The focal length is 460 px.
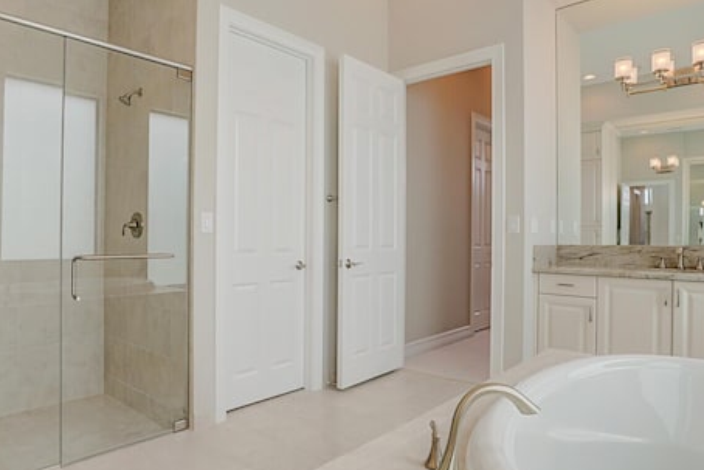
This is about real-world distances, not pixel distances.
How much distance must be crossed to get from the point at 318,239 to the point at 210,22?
1.49 metres

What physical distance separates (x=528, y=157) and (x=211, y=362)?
94.0 inches

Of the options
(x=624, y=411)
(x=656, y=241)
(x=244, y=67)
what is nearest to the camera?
(x=624, y=411)

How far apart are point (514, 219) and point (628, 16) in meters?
1.68

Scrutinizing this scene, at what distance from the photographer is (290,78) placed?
10.2 feet

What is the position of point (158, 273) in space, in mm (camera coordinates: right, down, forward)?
(-1087, 217, 2510)

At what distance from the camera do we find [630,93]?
348 cm

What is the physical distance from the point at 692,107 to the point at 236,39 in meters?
2.99

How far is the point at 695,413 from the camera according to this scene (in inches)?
68.2

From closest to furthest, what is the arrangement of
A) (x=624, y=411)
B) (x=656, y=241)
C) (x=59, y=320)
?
(x=624, y=411)
(x=59, y=320)
(x=656, y=241)

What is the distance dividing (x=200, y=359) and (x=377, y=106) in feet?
7.05

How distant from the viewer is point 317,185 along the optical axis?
316 cm

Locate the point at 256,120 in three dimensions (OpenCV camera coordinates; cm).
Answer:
(-61, -72, 286)

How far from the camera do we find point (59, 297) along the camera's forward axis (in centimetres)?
238

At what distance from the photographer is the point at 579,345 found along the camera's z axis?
315 centimetres

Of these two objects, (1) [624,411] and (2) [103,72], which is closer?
(1) [624,411]

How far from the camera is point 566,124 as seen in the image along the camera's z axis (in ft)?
11.8

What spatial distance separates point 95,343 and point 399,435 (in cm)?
213

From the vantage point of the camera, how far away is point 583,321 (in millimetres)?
3135

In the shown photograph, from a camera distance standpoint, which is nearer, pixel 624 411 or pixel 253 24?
pixel 624 411

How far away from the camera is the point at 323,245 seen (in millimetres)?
3205

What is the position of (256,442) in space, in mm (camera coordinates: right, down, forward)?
(-488, 1044, 2315)
